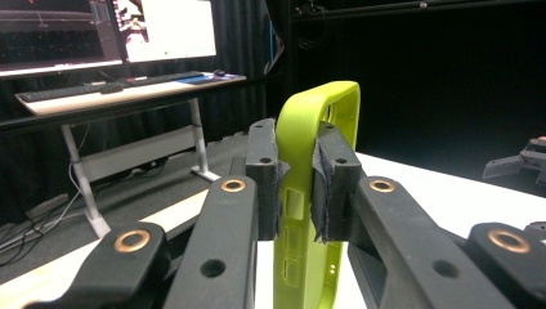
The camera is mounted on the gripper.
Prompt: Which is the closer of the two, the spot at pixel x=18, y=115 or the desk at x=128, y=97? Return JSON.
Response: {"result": "desk at x=128, y=97"}

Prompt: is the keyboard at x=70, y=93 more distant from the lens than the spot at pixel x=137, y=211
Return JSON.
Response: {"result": false}

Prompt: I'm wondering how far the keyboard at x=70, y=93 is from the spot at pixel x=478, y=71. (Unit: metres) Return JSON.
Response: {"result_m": 1.684}

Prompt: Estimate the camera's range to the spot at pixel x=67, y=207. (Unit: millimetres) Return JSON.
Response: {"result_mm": 1769}

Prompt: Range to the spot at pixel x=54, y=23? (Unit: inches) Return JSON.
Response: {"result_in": 50.9}

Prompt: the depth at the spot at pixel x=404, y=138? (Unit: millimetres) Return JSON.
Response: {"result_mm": 1246}

